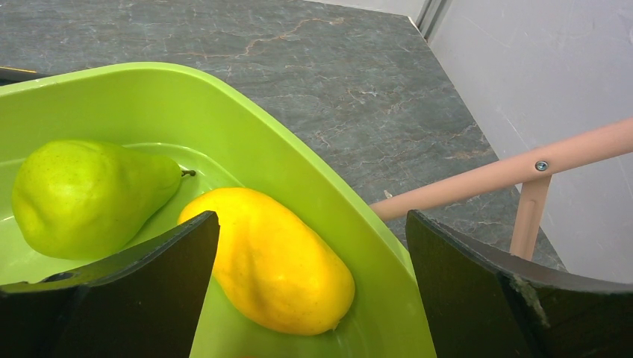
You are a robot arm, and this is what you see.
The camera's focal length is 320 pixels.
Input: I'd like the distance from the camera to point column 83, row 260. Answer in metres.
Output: 0.18 m
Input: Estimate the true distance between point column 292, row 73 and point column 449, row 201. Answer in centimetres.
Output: 26 cm
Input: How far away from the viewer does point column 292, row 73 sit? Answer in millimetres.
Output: 376 mm
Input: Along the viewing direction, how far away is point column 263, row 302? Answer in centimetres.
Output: 17 cm
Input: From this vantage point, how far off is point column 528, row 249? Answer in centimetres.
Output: 17 cm
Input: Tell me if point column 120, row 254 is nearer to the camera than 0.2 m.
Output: Yes
